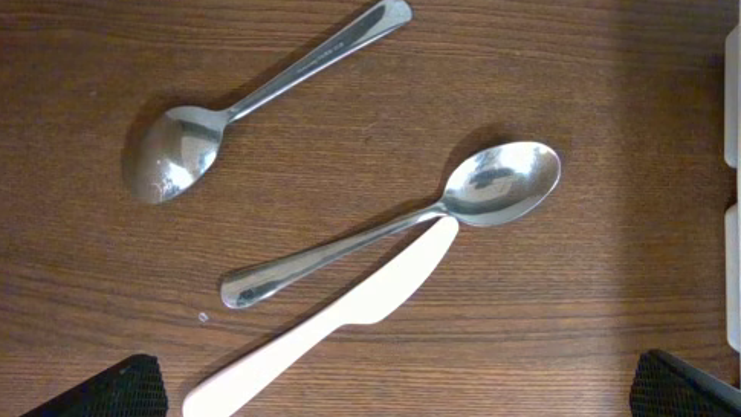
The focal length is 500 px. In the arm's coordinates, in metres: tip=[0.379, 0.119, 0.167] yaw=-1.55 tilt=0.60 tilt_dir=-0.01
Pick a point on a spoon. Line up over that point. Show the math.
Spoon: at (508, 177)
Spot straight below the gripper: (391, 311)
Error right in the picture ≈ 0.064 m
Error up in the picture ≈ 0.075 m
Picture right, in the arm's axes = (cos(yaw), sin(yaw)) = (cos(-1.55), sin(-1.55)) = (0.021, -1.000)
Picture up, in the arm's axes = (-sin(yaw), cos(yaw)) = (1.000, 0.021)
Move = error right * picture right + error up * picture up = 0.064 * (0.021, -1.000) + 0.075 * (1.000, 0.021) = (0.076, -0.062) m
Target = tip + move = (0.379, 0.119) + (0.076, -0.062) = (0.455, 0.057) m
Distance to move = sqrt(0.076^2 + (-0.062)^2) = 0.098 m
Already lined up (within 0.02 m)? 0.098 >= 0.02, so no
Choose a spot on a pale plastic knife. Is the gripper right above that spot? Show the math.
Pale plastic knife: at (222, 394)
Spot straight below the gripper: (391, 311)
Error right in the picture ≈ -0.090 m
Error up in the picture ≈ -0.045 m
Picture right, in the arm's axes = (cos(yaw), sin(yaw)) = (cos(-1.55), sin(-1.55)) = (0.021, -1.000)
Picture up, in the arm's axes = (-sin(yaw), cos(yaw)) = (1.000, 0.021)
Move = error right * picture right + error up * picture up = -0.090 * (0.021, -1.000) + (-0.045) * (1.000, 0.021) = (-0.047, 0.089) m
Target = tip + move = (0.379, 0.119) + (-0.047, 0.089) = (0.332, 0.208) m
Distance to move = sqrt((-0.047)^2 + 0.089^2) = 0.101 m
Lined up (within 0.02 m)? 0.101 >= 0.02, so no
